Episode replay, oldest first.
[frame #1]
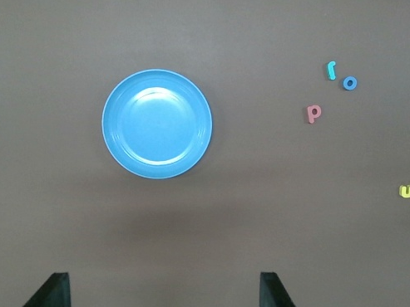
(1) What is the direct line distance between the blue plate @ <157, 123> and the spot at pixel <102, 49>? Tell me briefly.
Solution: Roughly 7 inches.
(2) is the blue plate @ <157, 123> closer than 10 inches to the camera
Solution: no
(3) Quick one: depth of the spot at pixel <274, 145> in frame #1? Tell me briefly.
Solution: 25 inches or so.
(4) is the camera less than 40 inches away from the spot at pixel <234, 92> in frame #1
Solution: yes
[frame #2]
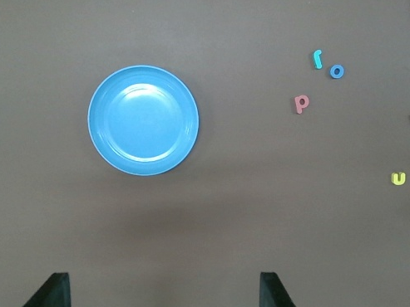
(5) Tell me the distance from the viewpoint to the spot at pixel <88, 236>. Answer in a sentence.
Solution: I'd estimate 25 inches.
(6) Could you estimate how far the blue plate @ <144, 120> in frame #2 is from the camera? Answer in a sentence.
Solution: I'd estimate 23 inches.
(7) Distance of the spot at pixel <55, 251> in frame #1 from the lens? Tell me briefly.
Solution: About 25 inches from the camera.
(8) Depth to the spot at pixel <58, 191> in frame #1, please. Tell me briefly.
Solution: Somewhere near 24 inches.
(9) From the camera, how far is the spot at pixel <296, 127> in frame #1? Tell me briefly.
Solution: Roughly 25 inches from the viewpoint.
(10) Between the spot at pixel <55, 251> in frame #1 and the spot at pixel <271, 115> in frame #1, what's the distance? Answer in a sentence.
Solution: It comes to 20 inches.
